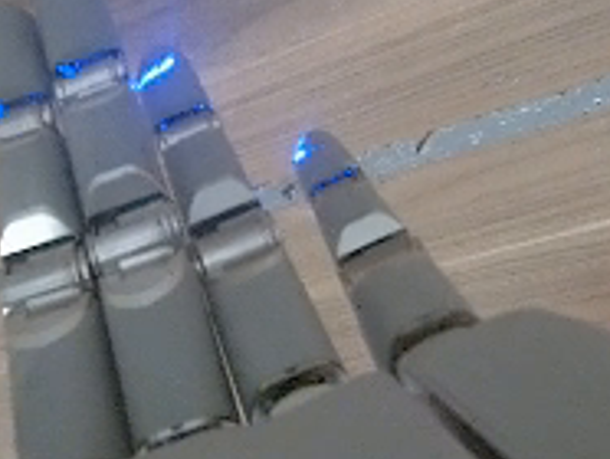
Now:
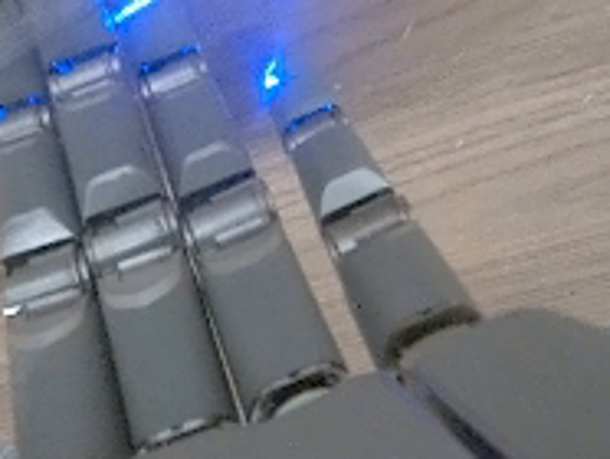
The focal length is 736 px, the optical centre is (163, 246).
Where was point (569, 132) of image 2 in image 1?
out of view
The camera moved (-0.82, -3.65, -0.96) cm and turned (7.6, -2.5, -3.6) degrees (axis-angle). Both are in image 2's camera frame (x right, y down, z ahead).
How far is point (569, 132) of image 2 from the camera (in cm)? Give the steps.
Same point in image 1: out of view, so can't triangulate
Depth by eye ≈ 22.1 cm
